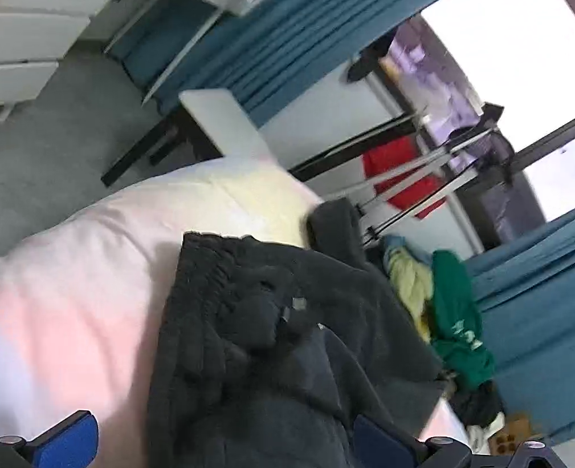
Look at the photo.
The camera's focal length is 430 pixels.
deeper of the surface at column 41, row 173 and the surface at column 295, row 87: the surface at column 295, row 87
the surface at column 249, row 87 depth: 6.3 feet
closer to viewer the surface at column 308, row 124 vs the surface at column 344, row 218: the surface at column 344, row 218
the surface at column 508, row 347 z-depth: 6.4 feet
